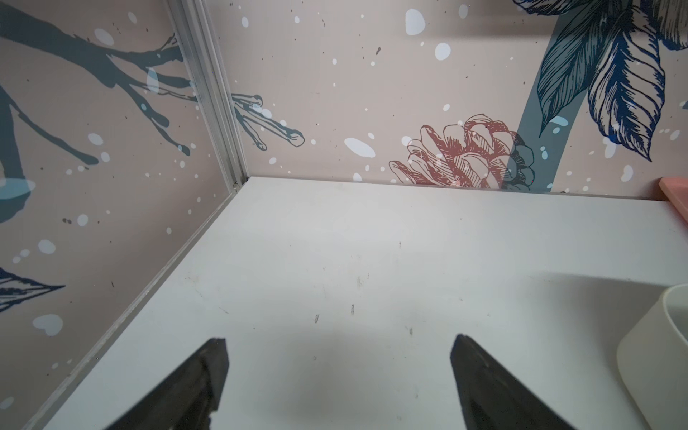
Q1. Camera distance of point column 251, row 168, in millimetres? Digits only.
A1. 543

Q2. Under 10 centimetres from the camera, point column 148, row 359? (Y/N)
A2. N

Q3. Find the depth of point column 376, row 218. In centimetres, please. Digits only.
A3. 39

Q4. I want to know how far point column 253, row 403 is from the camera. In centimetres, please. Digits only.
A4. 20

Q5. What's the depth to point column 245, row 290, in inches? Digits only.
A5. 11

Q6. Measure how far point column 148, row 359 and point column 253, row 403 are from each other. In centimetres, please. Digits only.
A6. 12

